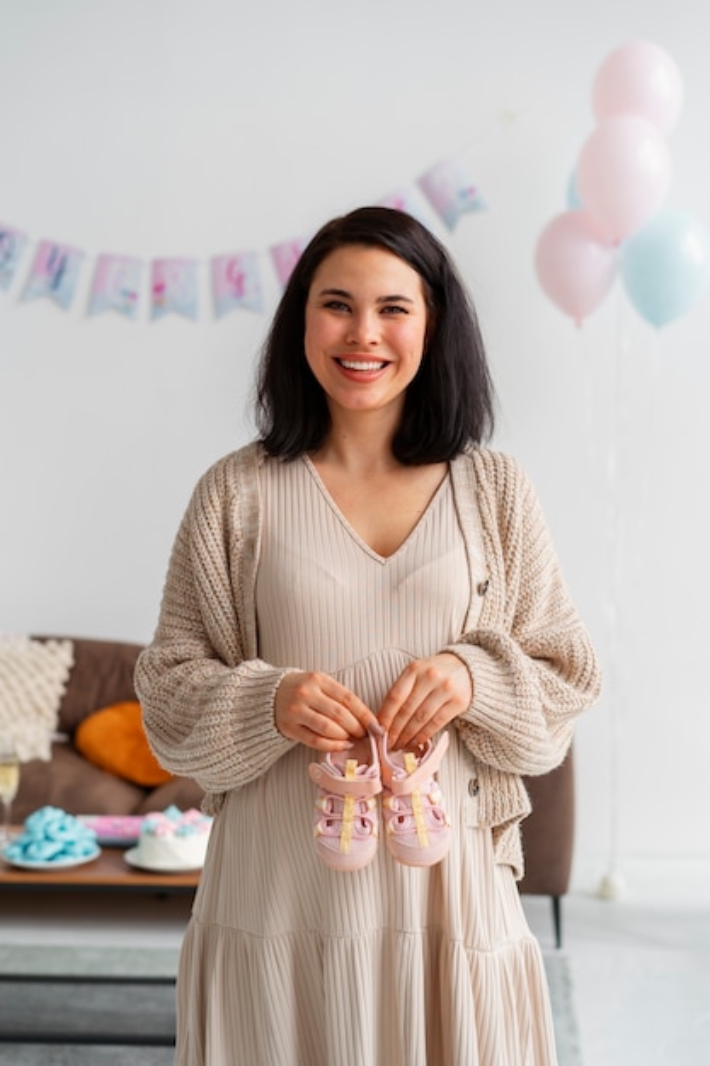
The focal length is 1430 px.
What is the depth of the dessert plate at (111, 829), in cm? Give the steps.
Edge pixels: (79, 818), (144, 818)
Actual size ≈ 15.9 cm
Size in pixels = 144 − 79 = 65 px
Depth = focal length × actual size ÷ size in pixels = 1430 × 15.9 ÷ 65 = 349.8 cm
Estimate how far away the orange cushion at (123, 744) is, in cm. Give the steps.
Edge pixels: (112, 704), (150, 788)
Actual size ≈ 26.9 cm
Size in pixels = √((150 − 112)² + (788 − 704)²) = 92 px
Depth = focal length × actual size ÷ size in pixels = 1430 × 26.9 ÷ 92 = 418.1 cm
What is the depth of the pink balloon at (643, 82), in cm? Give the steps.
Edge pixels: (657, 44), (657, 128)
Actual size ≈ 22.7 cm
Size in pixels = 128 − 44 = 84 px
Depth = focal length × actual size ÷ size in pixels = 1430 × 22.7 ÷ 84 = 386.4 cm
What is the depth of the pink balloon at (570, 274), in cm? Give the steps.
Edge pixels: (543, 229), (604, 299)
Actual size ≈ 25.1 cm
Size in pixels = √((604 − 543)² + (299 − 229)²) = 93 px
Depth = focal length × actual size ÷ size in pixels = 1430 × 25.1 ÷ 93 = 385.9 cm
